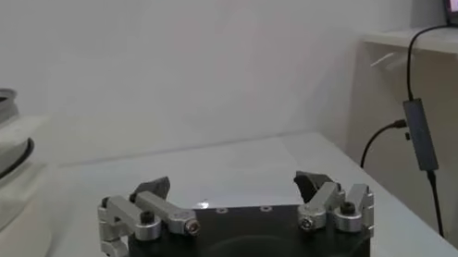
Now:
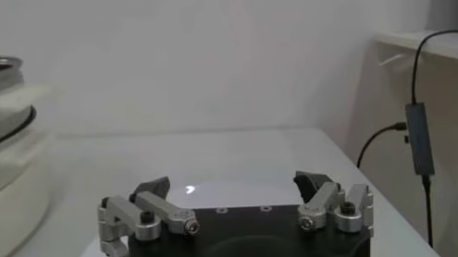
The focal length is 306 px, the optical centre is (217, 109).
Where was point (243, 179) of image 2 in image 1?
[250, 192]
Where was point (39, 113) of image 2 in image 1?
[37, 144]
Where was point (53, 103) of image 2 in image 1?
[48, 132]
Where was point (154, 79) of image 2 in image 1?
[149, 99]
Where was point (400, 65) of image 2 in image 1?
[391, 63]
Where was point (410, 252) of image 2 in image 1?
[429, 252]
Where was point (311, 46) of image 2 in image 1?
[303, 53]
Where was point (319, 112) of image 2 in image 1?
[317, 117]
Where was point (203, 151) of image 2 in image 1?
[205, 167]
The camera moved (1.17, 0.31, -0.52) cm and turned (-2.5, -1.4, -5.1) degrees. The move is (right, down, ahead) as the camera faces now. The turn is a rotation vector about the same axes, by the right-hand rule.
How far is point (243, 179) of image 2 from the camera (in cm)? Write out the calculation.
Match in image 1: (250, 192)
Lens distortion: small
With the camera's turn undone = (250, 192) rotated by (2.5, 1.4, 5.1) degrees = (250, 181)
Shift in x = 250 - 243 = 7 px, too small to triangulate
Depth by eye ≈ 53.2 cm
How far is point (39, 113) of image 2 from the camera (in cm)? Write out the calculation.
Match in image 1: (37, 144)
Lens distortion: small
With the camera's turn undone = (37, 144) rotated by (2.5, 1.4, 5.1) degrees = (46, 115)
Shift in x = 46 - 39 = 7 px, too small to triangulate
Depth by eye ≈ 71.1 cm
